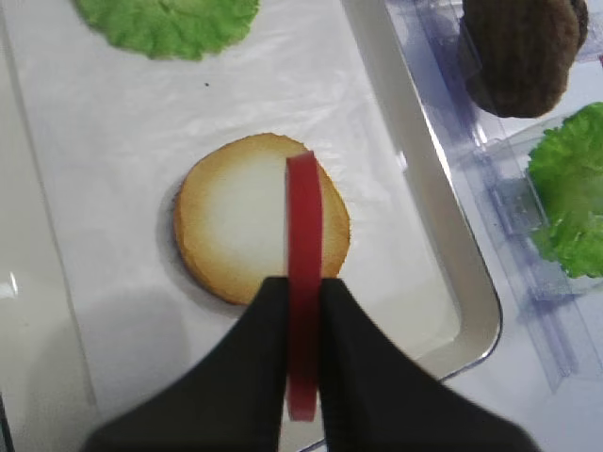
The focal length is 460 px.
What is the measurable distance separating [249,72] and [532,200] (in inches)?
8.23

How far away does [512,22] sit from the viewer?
279 millimetres

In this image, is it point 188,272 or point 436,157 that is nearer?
point 188,272

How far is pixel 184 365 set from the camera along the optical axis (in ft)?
0.774

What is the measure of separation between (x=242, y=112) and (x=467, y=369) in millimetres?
198

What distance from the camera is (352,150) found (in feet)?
0.966

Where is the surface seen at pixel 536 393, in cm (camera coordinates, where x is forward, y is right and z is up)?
(30.3, 15.2, -12.3)

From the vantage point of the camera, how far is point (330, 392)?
0.093 m

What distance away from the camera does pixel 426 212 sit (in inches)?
11.80

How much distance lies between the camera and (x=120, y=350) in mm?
228

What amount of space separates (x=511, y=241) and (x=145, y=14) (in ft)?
0.914

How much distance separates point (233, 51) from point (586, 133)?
0.739 feet

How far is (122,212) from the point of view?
0.800 feet

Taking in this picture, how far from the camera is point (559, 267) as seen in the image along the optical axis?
0.315 meters

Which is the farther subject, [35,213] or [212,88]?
[212,88]

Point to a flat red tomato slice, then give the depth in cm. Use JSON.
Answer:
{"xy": [303, 283], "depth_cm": 10.4}

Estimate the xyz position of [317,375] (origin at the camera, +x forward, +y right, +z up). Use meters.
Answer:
(0.107, 0.003, -0.039)

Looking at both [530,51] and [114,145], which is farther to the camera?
[530,51]
